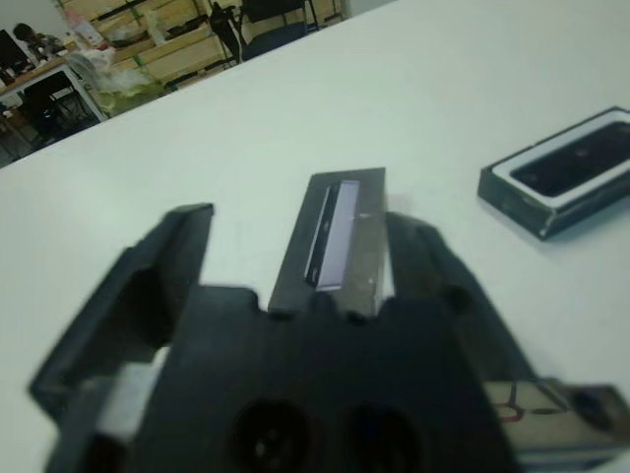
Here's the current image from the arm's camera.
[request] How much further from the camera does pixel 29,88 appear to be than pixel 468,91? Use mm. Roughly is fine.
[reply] From the camera, pixel 29,88 is more distant than pixel 468,91 by 2417 millimetres.
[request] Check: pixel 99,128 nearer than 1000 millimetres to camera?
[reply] yes
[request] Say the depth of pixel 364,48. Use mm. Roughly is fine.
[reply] Pixel 364,48 lies at roughly 425 millimetres from the camera.
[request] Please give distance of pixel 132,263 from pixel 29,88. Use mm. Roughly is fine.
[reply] The actual distance between pixel 132,263 and pixel 29,88 is close to 3901 millimetres.
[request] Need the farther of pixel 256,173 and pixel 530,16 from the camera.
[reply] Of pixel 256,173 and pixel 530,16, the one farther from the camera is pixel 530,16.
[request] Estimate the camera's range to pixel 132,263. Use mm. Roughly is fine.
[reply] From the viewpoint of this photo, pixel 132,263 is 77 millimetres away.
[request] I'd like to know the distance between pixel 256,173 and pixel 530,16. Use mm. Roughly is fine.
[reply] The straight-line distance between pixel 256,173 and pixel 530,16 is 397 millimetres.
